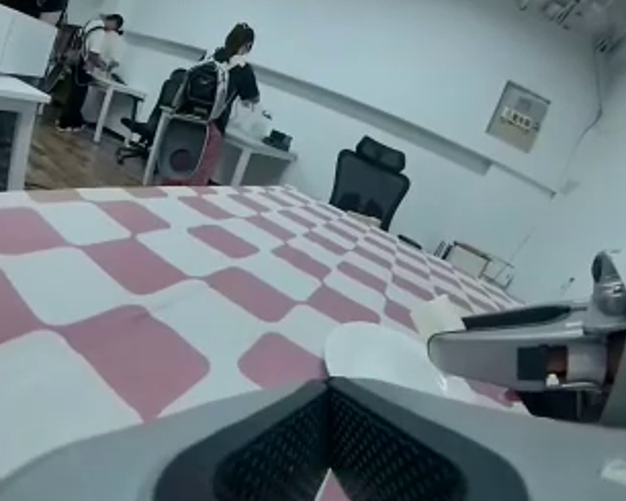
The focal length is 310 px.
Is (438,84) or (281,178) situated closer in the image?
(438,84)

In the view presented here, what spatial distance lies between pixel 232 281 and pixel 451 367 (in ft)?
0.702

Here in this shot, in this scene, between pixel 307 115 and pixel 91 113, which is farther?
pixel 91 113

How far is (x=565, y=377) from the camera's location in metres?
0.136

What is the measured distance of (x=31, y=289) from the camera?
0.557ft

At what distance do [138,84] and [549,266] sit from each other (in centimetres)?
484.1

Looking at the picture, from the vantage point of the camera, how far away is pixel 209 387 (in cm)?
17.8

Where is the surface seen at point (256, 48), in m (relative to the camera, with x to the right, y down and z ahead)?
(-0.592, -2.093, 2.803)

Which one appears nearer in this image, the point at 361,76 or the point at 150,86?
the point at 361,76

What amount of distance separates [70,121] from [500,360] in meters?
4.484

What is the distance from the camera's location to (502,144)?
2.412 metres

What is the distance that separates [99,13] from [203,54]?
6.768 feet

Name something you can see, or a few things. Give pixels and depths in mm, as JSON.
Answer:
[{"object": "plate", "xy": [375, 350], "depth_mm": 283}]

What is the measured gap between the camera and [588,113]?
2092 millimetres

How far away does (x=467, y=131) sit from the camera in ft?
8.124

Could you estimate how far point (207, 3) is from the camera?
9.247 feet

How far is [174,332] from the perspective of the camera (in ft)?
0.681

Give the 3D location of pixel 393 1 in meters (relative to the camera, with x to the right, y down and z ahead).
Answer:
(0.760, -2.355, 2.355)
